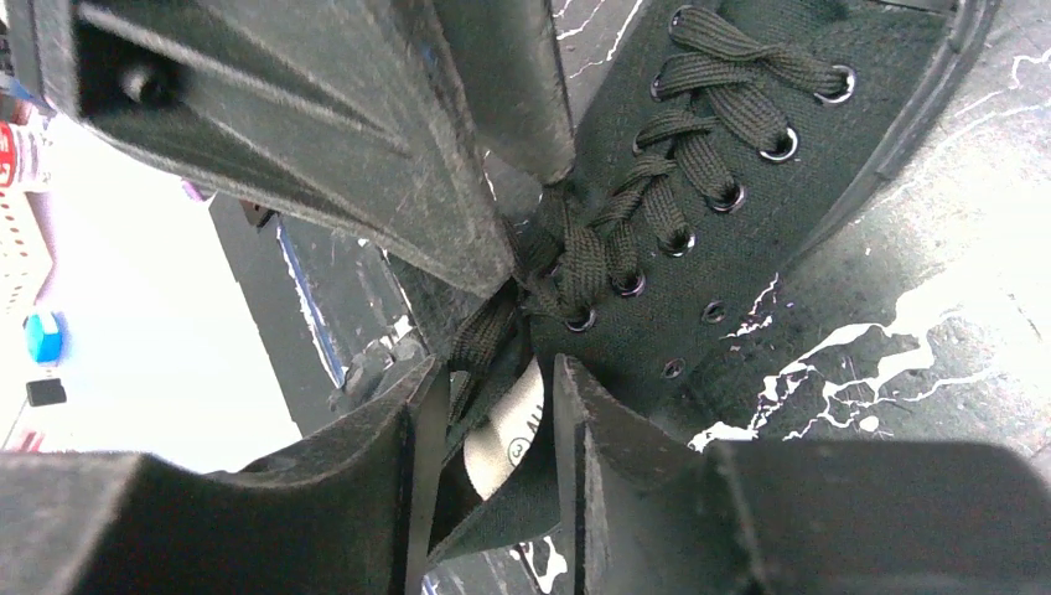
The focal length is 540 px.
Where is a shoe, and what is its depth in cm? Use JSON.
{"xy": [767, 104], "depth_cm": 12.6}
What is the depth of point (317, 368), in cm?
31.1
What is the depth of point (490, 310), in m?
0.158
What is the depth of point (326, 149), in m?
0.099
